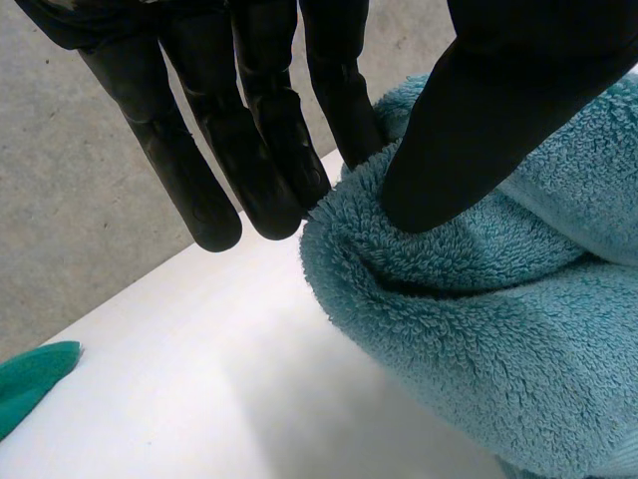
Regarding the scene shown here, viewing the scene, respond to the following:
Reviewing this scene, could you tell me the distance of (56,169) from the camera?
21.56 inches

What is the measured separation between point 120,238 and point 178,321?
0.806ft

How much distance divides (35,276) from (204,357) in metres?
0.38

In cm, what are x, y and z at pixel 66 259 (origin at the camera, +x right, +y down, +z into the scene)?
(-37.8, 2.5, 57.8)

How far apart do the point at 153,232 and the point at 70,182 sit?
0.13m

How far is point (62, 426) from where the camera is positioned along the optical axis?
0.36m

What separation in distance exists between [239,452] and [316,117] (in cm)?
59.1

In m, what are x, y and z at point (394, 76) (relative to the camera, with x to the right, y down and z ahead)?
(0.147, -0.329, 0.770)

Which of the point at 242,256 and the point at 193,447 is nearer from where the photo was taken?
the point at 193,447

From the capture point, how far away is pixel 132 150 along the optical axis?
58.6cm

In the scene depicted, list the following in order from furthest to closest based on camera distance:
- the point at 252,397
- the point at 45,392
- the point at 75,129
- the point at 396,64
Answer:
1. the point at 396,64
2. the point at 75,129
3. the point at 45,392
4. the point at 252,397

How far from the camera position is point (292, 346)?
1.032ft

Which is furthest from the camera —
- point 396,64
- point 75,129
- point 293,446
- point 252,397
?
point 396,64

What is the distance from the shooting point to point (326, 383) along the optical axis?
26.8 centimetres

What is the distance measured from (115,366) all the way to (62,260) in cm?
25.0

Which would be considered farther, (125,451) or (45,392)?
(45,392)

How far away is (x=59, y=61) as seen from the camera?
1.711ft

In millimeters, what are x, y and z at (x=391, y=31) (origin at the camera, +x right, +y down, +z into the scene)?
(137, -405, 745)

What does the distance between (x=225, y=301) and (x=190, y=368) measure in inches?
3.56

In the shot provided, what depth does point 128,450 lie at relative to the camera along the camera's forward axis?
298mm

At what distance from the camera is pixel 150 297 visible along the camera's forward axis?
0.54 meters

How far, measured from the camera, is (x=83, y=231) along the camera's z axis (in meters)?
0.58

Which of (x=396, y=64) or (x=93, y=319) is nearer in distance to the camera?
(x=93, y=319)
